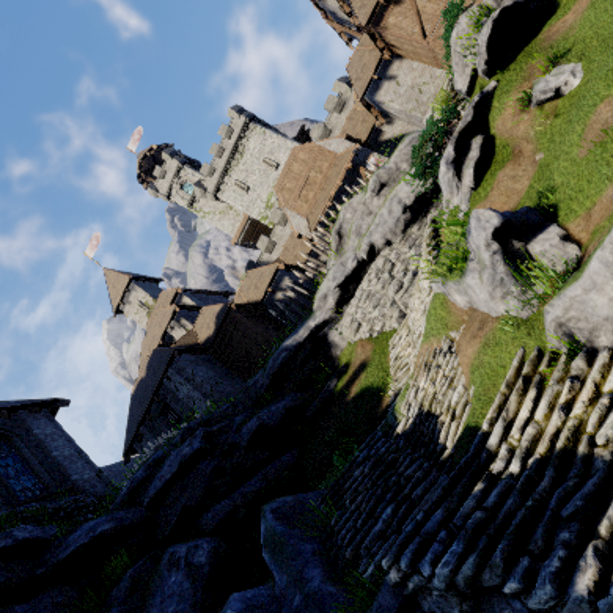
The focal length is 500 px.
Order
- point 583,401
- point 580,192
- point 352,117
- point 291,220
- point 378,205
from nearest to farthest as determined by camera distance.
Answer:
point 583,401 < point 580,192 < point 378,205 < point 291,220 < point 352,117

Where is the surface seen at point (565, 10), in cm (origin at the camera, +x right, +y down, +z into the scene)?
(648, -745, 1204)

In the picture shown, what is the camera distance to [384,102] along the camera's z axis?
29.1m

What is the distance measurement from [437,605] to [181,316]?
3133 cm

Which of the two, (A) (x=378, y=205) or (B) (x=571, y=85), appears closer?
(B) (x=571, y=85)

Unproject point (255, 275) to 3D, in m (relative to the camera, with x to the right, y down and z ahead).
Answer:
(-3.46, -2.23, 34.02)

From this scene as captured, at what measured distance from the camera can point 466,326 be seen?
10.9 m

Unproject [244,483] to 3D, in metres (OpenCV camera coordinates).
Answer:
(-2.13, 5.95, 17.87)

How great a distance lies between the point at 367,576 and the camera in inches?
344

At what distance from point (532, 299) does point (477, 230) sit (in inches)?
68.4

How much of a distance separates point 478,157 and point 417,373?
549 cm

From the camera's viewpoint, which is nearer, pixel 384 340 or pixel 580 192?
pixel 580 192

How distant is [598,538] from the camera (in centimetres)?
507

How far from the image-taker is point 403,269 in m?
19.6

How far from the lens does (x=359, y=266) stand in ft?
68.1

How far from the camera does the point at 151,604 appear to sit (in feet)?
46.2

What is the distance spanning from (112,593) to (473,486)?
12512mm

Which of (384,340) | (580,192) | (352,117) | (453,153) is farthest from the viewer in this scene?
(352,117)

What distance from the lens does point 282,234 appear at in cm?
4913

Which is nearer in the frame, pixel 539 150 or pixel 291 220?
pixel 539 150

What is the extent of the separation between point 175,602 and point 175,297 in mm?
28272

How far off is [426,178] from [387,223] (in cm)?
587

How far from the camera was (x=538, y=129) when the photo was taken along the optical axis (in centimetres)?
1106
